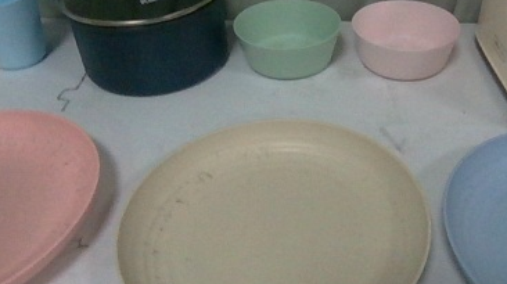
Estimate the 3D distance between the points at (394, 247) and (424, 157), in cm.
13.4
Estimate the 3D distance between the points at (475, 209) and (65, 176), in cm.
35.8
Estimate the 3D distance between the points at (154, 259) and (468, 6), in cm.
47.0
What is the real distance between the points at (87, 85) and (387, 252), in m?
0.372
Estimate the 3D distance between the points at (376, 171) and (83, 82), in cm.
33.8
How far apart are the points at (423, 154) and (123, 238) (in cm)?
26.8
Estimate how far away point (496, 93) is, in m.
0.574
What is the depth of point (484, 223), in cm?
42.6
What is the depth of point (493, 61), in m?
0.576
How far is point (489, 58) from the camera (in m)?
0.590
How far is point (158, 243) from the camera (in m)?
0.390
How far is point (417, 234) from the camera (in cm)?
38.1
